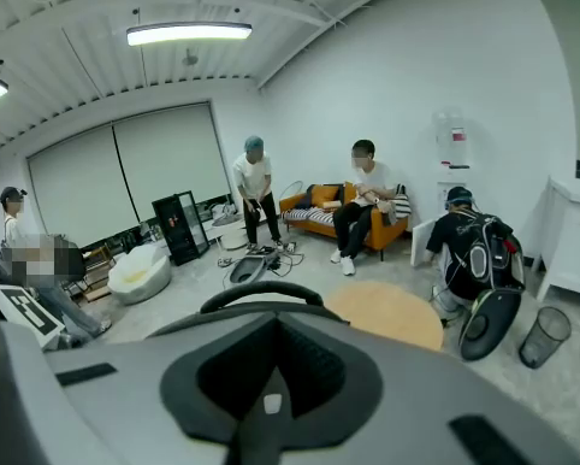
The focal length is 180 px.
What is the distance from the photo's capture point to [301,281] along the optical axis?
157.4 cm

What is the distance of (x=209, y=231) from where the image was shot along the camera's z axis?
8.697 ft

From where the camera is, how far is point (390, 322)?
0.56 meters

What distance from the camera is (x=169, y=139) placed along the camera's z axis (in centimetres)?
227.5

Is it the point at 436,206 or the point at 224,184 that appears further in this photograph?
the point at 224,184

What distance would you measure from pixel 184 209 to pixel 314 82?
239.9cm

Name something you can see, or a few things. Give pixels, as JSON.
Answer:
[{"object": "backpack", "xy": [492, 254]}]

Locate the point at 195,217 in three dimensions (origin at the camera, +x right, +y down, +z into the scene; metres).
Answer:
(-1.367, -0.214, 2.447)

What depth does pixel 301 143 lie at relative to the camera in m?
2.55

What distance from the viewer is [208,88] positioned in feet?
7.42

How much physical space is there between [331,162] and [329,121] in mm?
521

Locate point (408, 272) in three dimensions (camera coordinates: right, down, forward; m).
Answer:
(0.995, 0.342, 1.368)

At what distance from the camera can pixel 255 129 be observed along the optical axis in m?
2.84

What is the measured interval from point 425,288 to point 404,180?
3.470ft

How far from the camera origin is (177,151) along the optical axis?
2.40 m

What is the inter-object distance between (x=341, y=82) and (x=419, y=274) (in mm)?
2124

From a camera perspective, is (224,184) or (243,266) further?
(224,184)
